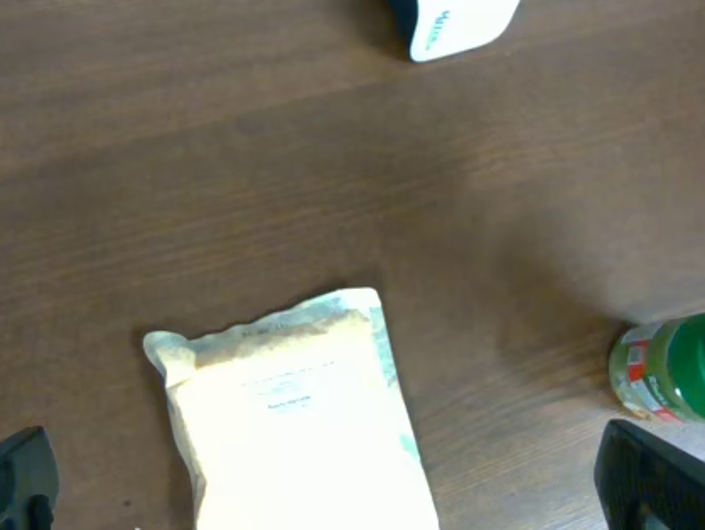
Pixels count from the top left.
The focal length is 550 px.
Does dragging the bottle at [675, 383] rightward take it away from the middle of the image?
yes

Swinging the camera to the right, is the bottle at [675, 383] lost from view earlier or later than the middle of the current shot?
later

